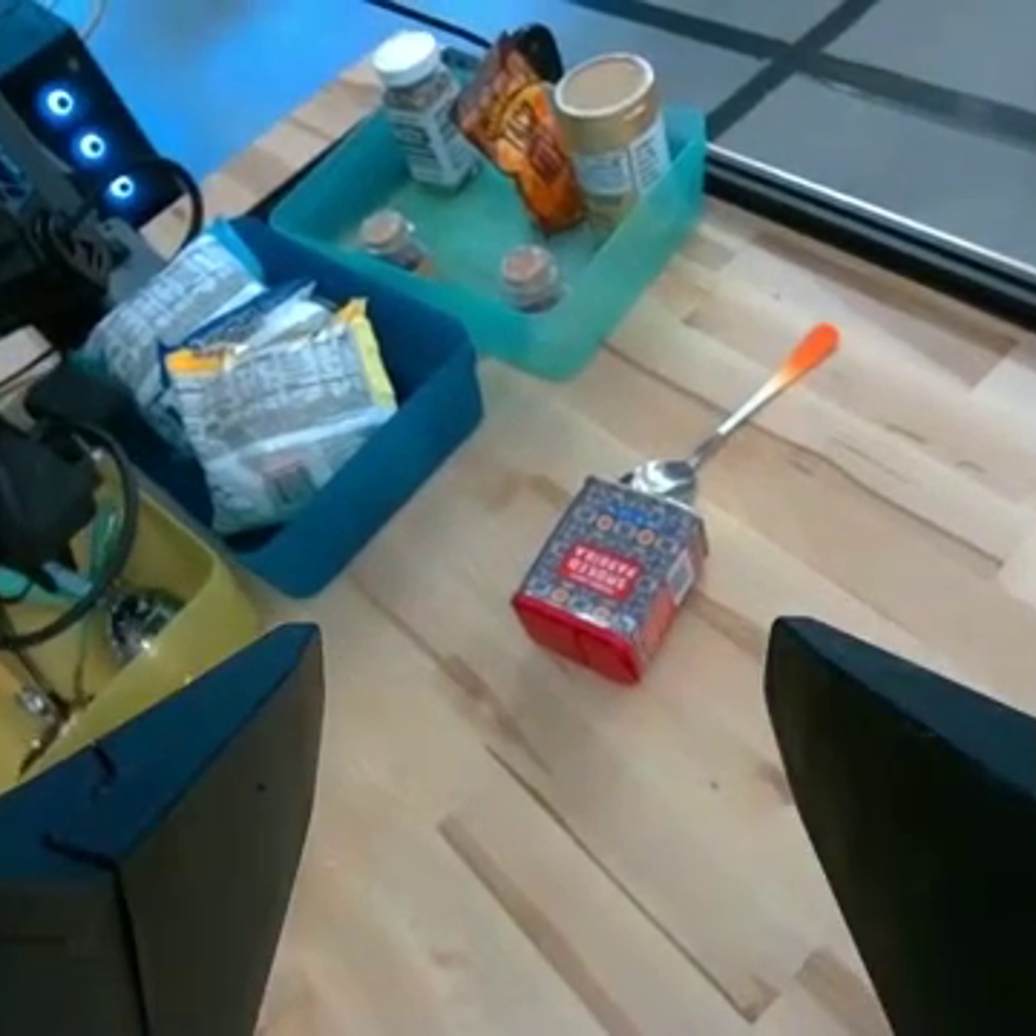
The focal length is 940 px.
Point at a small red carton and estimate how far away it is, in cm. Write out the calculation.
Location: (617, 565)
Opposite edges: (568, 654), (656, 499)
Span in the image = √((656 − 568)² + (654 − 499)²) = 178 px
Physical span ≈ 8.6 cm
Distance from the camera = focal length × physical span ÷ span in the image = 940 × 8.6 ÷ 178 = 45.4 cm
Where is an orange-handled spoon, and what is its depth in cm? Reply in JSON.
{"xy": [663, 476], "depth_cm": 50.7}
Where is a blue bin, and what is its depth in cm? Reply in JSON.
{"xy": [297, 551], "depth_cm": 51.0}
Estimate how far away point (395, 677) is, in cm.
50.1
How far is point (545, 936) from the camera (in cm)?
40.9
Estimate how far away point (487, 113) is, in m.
0.605
